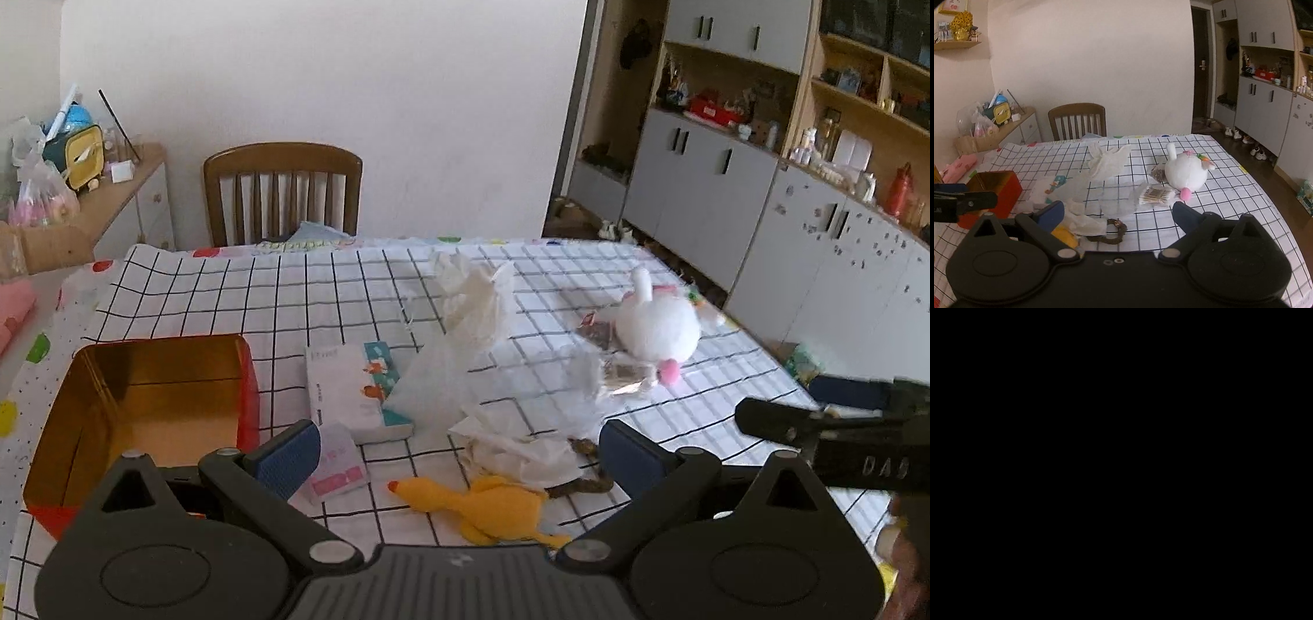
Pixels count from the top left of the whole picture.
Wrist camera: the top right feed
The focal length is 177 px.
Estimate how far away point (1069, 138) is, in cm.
135.4
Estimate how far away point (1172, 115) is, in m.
1.369
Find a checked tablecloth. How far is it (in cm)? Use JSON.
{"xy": [1226, 198], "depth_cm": 36.8}
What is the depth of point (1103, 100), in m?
1.272
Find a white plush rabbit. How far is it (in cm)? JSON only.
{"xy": [1186, 171], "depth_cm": 37.5}
